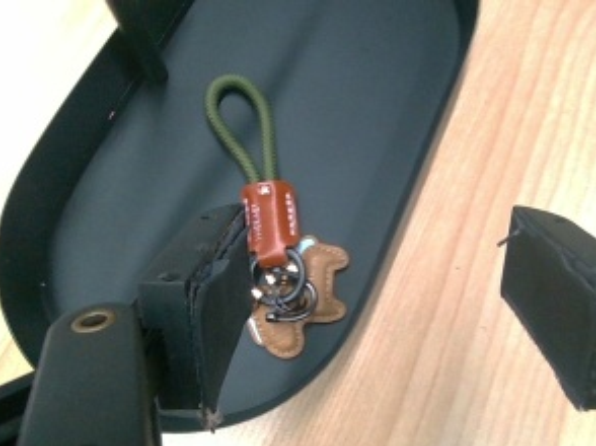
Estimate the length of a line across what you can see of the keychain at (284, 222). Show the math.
True size ≈ 12.3 cm
Edges: (258, 89), (304, 324)
Size in pixels = √((304 - 258)² + (324 - 89)²) = 239 px
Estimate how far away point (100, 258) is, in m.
0.205
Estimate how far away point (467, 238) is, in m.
0.224
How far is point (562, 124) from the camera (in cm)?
24.5
